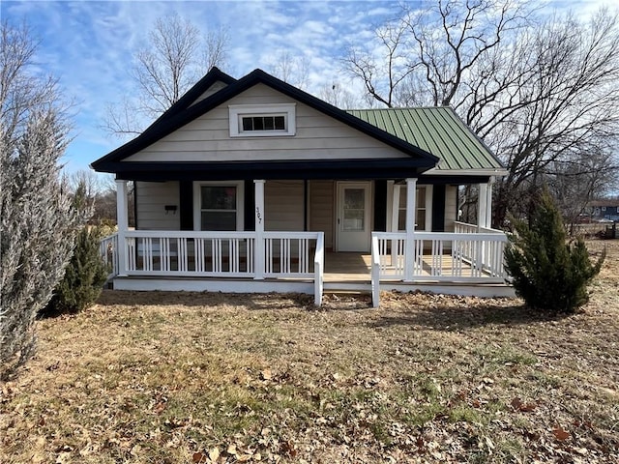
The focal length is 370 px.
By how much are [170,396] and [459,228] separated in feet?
29.1

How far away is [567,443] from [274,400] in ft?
7.71

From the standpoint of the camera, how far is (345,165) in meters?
7.18

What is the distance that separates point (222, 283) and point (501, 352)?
202 inches

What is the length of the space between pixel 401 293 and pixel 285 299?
2273mm

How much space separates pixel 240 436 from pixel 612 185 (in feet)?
87.5

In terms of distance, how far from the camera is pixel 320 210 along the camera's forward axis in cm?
1100

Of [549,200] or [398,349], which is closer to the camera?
[398,349]

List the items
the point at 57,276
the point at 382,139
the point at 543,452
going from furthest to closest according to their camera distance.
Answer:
the point at 382,139 → the point at 57,276 → the point at 543,452

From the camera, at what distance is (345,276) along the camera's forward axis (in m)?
7.69

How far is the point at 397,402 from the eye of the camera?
3.33 meters

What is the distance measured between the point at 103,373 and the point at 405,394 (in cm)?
310

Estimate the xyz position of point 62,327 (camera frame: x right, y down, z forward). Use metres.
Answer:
(-3.60, 1.39, 5.34)

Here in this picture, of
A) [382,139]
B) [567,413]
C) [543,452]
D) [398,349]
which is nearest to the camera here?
[543,452]

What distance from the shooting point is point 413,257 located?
727 centimetres

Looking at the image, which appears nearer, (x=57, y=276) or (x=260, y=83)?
(x=57, y=276)

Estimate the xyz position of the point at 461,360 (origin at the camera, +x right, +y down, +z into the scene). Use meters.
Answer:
(1.76, 1.48, 4.23)

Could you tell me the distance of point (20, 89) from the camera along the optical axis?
15.9 meters

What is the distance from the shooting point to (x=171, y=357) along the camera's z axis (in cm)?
429

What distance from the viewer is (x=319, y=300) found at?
21.5 ft

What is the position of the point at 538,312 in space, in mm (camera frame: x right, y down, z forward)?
(3751, 1324, 6004)

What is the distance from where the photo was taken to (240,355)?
14.3 feet
